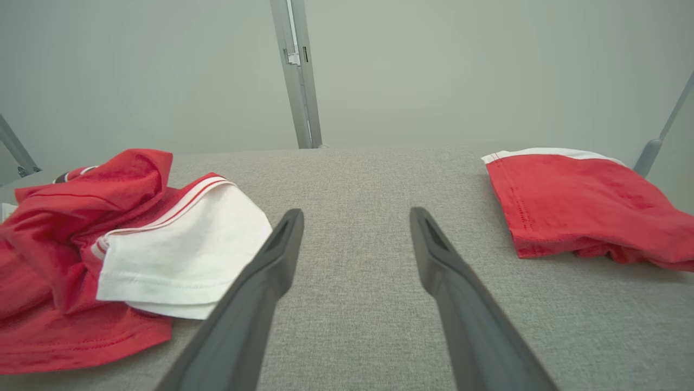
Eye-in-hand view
What's the z-distance of the spot at [209, 64] from the camera (metres)? Number only.
0.638
What's the z-distance of the spot at [92, 319] from the camera (metres)? Number only.
0.172
What's the z-distance of the spot at [59, 274] from the camera (metres)? Number only.
0.163
What's the z-distance of the spot at [152, 233] from the camera (metres)? Number only.
0.189
